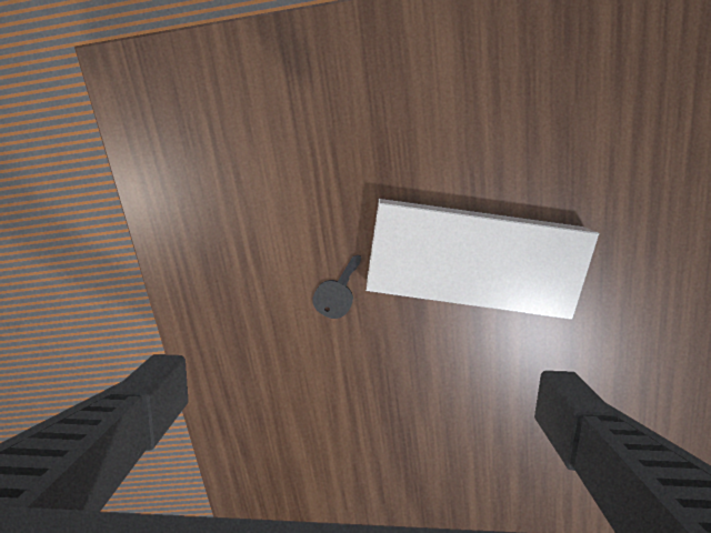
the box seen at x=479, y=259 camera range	27 centimeters
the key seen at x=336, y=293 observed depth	30 centimeters
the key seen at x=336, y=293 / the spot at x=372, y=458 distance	15 centimeters
